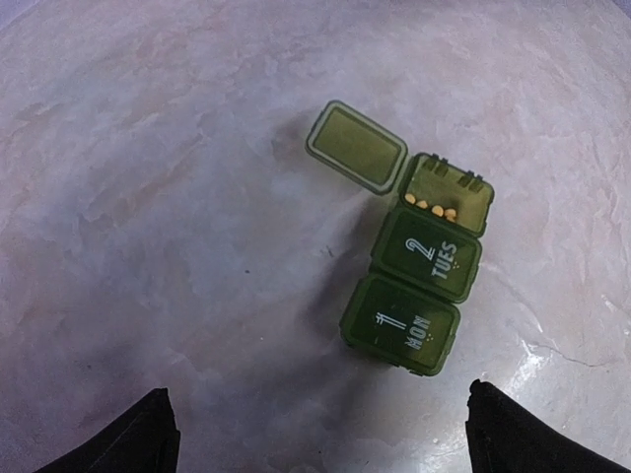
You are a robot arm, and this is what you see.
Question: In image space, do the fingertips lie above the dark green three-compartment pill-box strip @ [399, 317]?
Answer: no

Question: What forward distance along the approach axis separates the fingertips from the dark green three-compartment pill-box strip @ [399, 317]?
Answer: 3.3cm

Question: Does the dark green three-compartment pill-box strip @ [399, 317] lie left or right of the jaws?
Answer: right

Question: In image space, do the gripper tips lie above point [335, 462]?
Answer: yes

